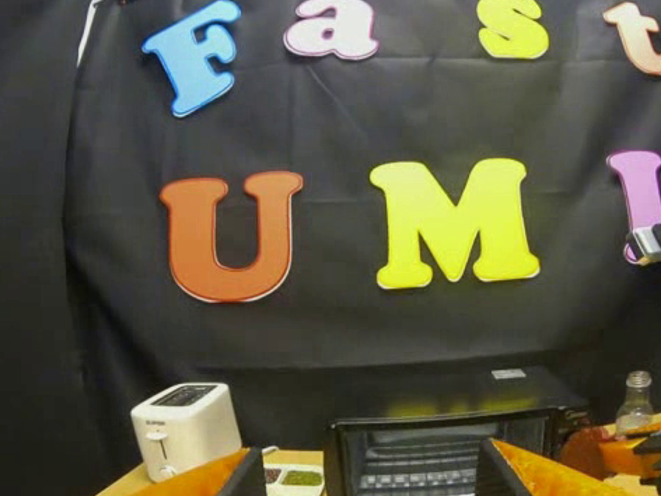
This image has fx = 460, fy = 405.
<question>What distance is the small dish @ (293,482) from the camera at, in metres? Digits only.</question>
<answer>0.633</answer>
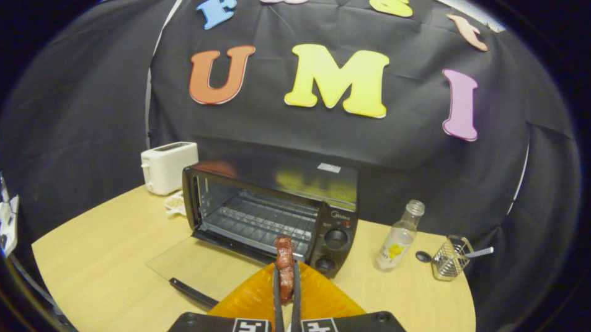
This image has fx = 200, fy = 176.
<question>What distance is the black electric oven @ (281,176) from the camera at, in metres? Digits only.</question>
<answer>0.385</answer>
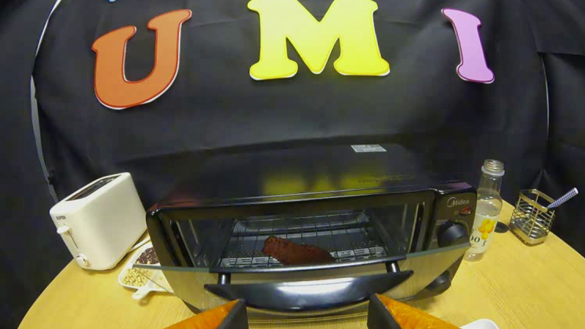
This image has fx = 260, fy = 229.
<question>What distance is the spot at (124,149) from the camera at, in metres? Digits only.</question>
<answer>0.574</answer>
